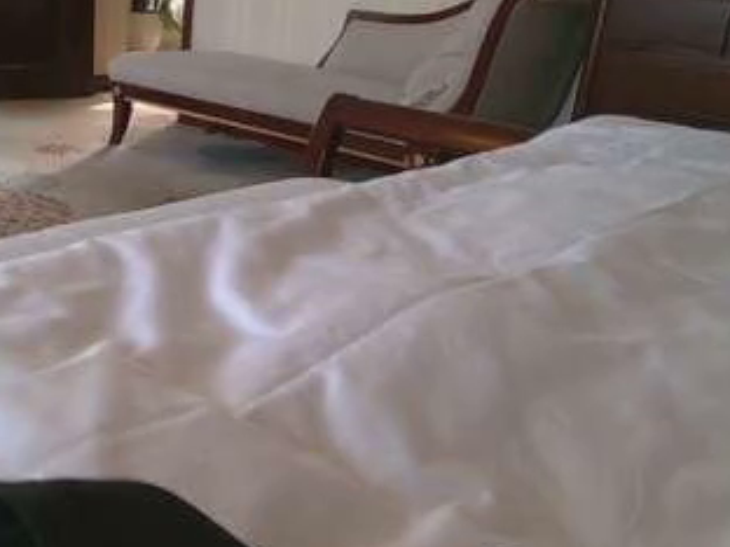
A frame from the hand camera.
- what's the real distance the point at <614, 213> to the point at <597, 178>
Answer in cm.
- 16.8 centimetres
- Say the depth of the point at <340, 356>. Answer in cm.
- 50.7 centimetres
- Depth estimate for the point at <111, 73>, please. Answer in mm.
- 3856 millimetres
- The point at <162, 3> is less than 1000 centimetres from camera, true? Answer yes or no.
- yes
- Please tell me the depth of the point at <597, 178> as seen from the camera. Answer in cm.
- 105.5 centimetres
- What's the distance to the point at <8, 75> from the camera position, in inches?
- 185.8 inches
